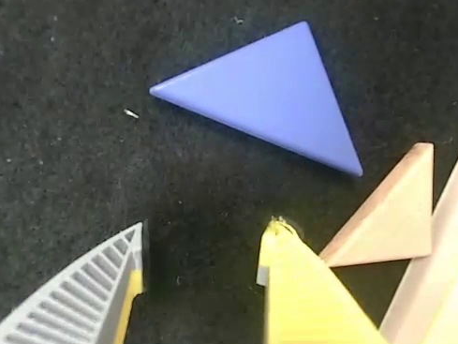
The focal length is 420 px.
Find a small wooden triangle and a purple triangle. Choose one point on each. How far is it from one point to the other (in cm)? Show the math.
Small wooden triangle: pixel (389, 220), depth ≈ 12.7 cm
Purple triangle: pixel (272, 97), depth ≈ 11.7 cm
Difference in the image plane ≈ 5.1 cm
Depth difference = 12.7 - 11.7 = 1.0 cm
Total distance = √(difference in the image plane² + depth difference²) = √(5.1² + 1.0²) = 5.2 cm
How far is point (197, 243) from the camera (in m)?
0.13
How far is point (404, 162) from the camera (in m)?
0.13
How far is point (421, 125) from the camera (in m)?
0.13
